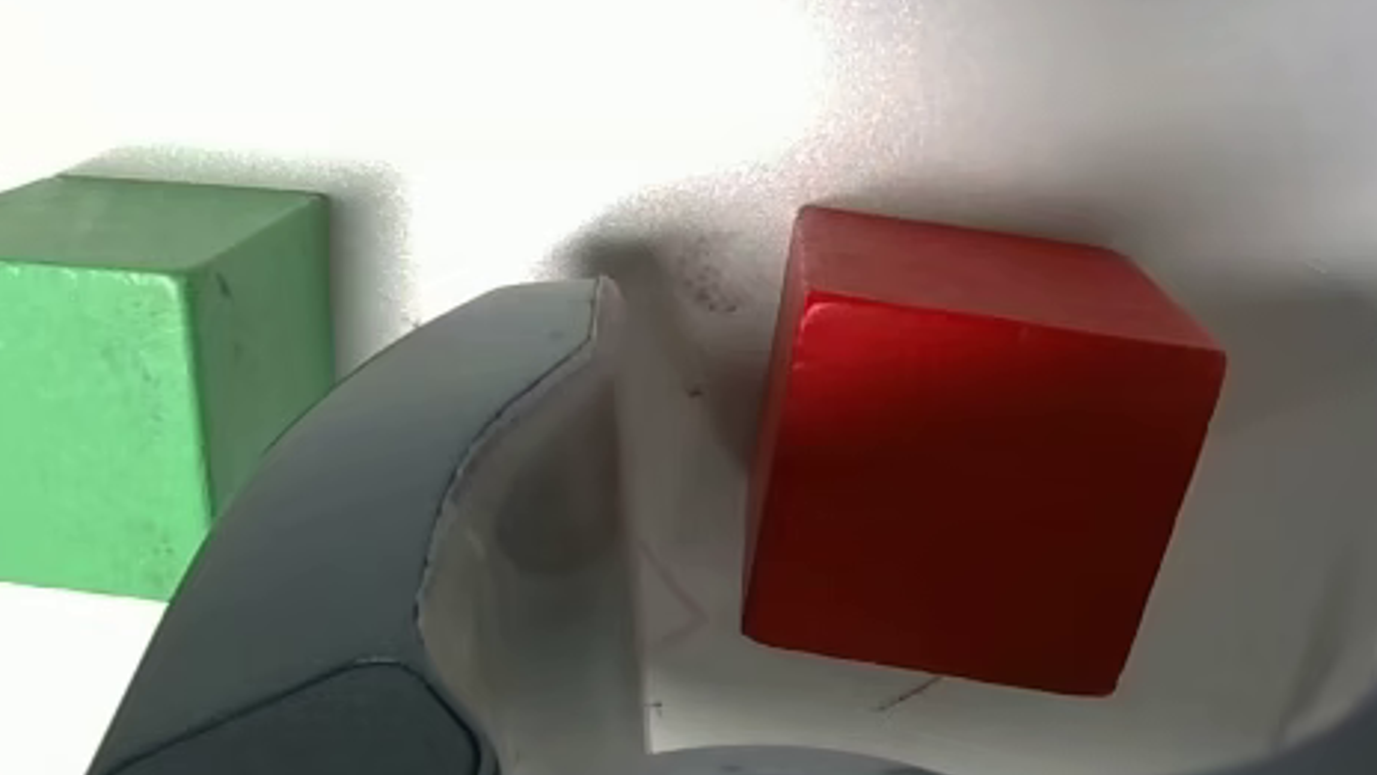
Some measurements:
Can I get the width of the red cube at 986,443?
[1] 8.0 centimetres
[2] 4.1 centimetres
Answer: 2
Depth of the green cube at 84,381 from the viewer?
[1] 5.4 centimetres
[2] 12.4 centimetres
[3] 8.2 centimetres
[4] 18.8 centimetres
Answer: 2
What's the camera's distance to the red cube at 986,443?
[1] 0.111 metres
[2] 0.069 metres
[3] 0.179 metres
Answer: 1
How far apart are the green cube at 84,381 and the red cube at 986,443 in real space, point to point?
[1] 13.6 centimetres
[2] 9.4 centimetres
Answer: 2
